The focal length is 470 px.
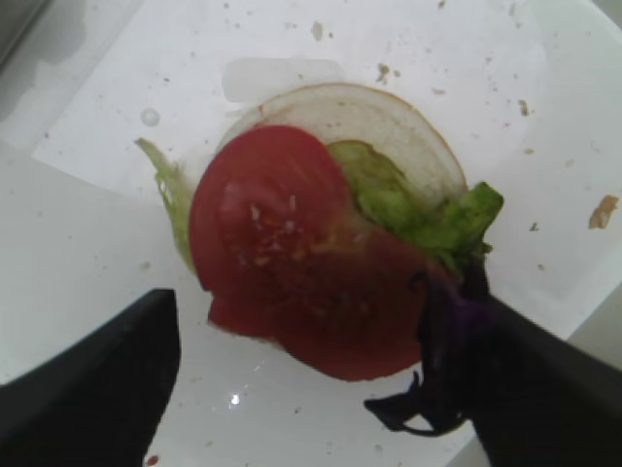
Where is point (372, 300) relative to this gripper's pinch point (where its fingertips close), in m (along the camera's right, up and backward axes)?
(0.017, 0.002, -0.020)

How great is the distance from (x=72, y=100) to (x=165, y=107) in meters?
0.030

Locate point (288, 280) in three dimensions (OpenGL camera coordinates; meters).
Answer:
(-0.007, -0.020, -0.139)

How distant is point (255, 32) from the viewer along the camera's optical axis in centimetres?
15.2

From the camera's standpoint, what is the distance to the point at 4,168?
16.0 centimetres

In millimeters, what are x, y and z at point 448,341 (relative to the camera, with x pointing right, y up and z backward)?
(33, -31, -115)

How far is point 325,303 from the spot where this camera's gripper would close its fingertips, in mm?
20

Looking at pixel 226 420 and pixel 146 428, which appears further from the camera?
pixel 226 420

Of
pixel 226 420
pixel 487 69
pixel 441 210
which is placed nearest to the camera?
pixel 441 210

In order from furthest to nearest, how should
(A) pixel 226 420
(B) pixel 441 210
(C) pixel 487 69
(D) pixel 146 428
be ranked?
(A) pixel 226 420 → (C) pixel 487 69 → (B) pixel 441 210 → (D) pixel 146 428

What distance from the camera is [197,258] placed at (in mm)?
140

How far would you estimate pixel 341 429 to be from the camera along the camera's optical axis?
19.1cm

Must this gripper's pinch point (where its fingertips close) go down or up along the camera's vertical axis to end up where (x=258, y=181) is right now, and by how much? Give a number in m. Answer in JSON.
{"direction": "up", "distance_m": 0.037}

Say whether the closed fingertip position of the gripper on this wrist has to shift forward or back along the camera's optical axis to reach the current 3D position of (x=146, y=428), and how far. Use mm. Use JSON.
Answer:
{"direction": "back", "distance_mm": 21}

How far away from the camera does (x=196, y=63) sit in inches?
6.06

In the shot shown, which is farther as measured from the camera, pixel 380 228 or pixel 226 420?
pixel 226 420

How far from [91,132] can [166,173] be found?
0.089 feet

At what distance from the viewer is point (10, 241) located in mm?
166

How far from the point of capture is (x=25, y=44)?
0.150 meters

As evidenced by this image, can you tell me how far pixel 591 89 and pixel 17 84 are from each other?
18.7 cm

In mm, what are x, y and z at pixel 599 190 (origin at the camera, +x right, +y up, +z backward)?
(101, 7, -169)

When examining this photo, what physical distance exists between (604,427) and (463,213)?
80mm

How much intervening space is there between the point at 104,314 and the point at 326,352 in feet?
0.280

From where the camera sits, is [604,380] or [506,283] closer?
[604,380]

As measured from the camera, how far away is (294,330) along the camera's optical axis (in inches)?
5.61

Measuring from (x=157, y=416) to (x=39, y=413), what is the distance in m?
0.045

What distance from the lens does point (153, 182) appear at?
162 mm
